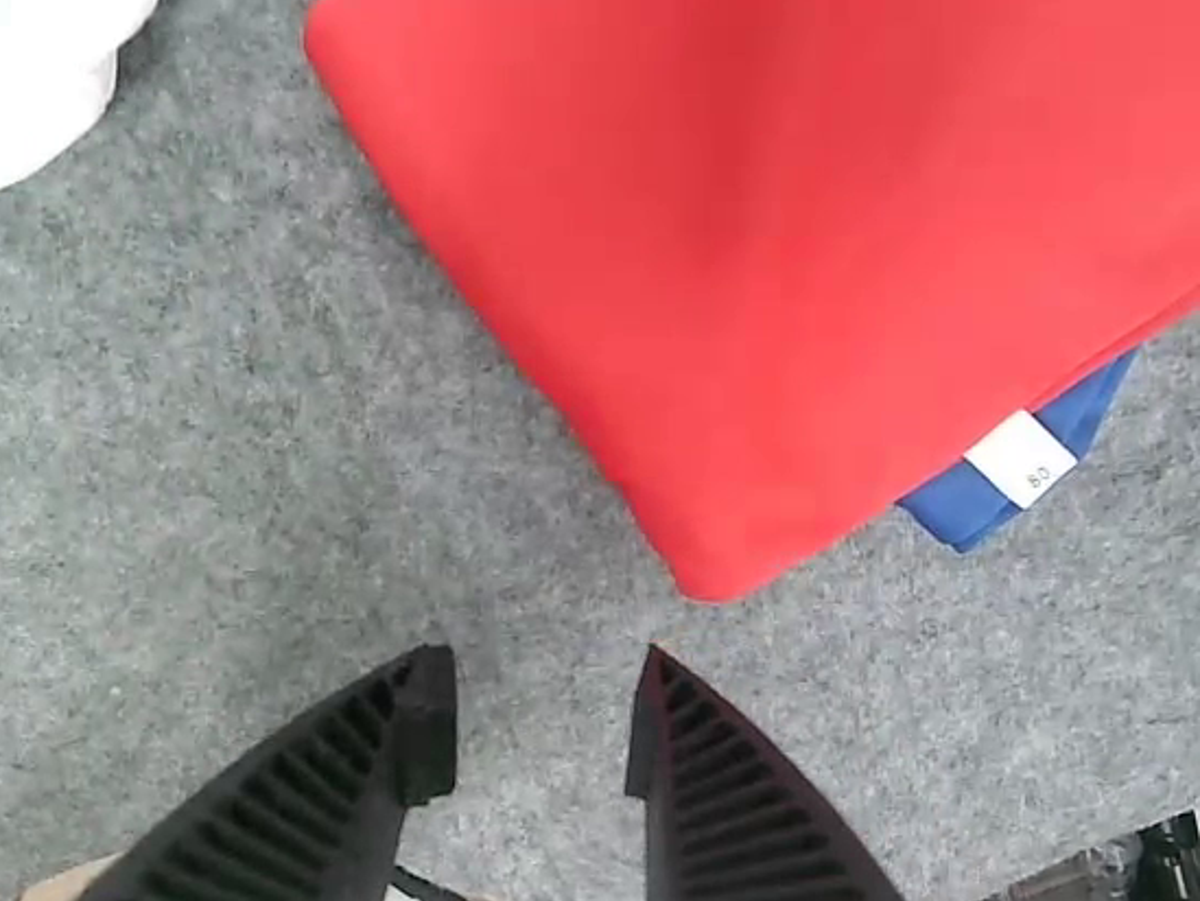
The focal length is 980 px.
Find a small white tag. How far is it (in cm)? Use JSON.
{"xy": [1021, 460], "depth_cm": 20.0}
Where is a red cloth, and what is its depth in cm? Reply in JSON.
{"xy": [790, 237], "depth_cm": 19.1}
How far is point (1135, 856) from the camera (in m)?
1.067
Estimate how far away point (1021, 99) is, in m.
0.177
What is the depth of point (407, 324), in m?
0.224
